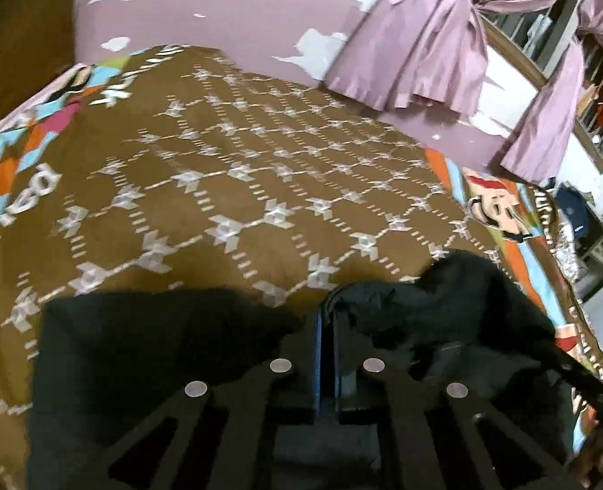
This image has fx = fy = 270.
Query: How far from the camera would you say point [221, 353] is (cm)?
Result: about 14.4 cm
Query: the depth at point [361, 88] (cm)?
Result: about 67.9 cm
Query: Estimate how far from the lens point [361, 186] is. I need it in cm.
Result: about 40.2 cm
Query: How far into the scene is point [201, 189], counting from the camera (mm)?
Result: about 256 mm
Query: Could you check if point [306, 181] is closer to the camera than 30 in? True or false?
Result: true
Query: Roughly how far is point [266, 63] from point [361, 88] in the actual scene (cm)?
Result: about 29.5 cm
